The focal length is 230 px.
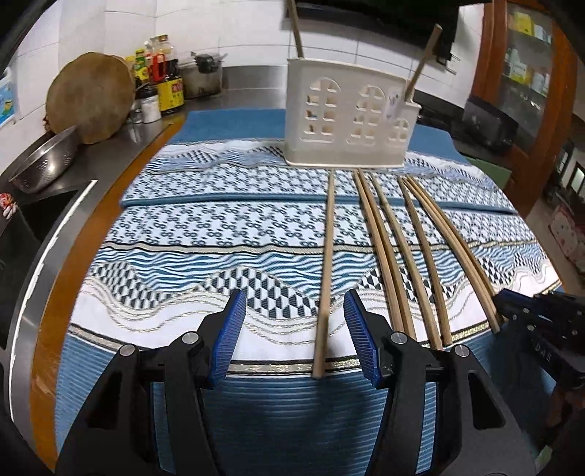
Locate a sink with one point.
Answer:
(22, 234)

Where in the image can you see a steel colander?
[44,161]

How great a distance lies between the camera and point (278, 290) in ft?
0.540

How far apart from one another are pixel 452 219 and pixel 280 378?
270 mm

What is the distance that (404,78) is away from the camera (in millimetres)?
210

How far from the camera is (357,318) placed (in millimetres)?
97

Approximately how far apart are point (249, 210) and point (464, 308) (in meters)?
0.231

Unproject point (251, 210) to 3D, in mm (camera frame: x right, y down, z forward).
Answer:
(-44, -27, 223)

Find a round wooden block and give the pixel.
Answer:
(91, 95)

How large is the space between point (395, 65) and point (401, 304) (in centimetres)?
124.5

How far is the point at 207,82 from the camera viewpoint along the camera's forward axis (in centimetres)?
67.8

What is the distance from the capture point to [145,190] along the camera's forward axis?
0.235 metres

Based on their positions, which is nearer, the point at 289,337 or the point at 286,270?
the point at 289,337

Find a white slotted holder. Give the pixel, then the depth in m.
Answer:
[347,125], 0.255 m

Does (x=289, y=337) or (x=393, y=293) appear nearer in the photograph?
(x=289, y=337)

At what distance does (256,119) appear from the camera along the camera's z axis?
41.4 cm

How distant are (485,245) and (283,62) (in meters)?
1.066

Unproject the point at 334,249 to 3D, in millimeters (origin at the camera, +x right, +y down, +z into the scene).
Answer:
(34, 11, 195)

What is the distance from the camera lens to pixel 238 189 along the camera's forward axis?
0.241m

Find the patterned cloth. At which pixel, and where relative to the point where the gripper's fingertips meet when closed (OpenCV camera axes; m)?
(205, 234), offset (-0.083, -0.037, 0.067)

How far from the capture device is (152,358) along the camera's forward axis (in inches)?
2.51
